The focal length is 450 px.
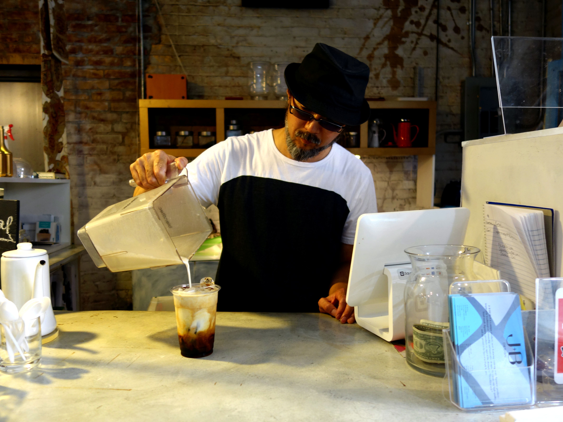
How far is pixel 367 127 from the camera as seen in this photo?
3.25m

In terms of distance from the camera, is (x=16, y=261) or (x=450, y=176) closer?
(x=16, y=261)

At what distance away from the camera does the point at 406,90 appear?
3526 mm

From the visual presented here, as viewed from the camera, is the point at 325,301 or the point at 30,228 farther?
the point at 30,228

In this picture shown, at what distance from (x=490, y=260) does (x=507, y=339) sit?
46 cm

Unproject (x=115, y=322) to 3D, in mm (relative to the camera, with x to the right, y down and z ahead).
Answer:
(-449, 303, 1213)

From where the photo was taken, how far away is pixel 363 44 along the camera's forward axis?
348 cm

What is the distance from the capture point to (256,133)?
183 centimetres

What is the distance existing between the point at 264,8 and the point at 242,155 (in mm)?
2124

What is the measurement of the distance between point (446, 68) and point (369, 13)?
74cm

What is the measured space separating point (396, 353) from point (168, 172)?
733mm

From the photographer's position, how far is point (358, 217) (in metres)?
1.65

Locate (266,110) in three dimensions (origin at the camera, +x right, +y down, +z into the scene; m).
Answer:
(-0.11, -0.76, 3.38)

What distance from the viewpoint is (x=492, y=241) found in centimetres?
118

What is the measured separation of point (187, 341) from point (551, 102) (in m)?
1.16

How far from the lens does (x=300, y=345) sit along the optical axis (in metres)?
1.06

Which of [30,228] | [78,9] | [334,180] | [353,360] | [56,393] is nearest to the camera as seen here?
[56,393]

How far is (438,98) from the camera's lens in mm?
3551

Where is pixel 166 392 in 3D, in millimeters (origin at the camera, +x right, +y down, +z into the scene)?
(-210, 333, 820)

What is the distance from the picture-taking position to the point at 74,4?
3.27 metres

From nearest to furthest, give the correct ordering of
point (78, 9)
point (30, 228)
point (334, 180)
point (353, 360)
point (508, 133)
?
point (353, 360), point (508, 133), point (334, 180), point (30, 228), point (78, 9)

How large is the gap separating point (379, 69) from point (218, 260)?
77.7 inches

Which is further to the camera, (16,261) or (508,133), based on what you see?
(508,133)
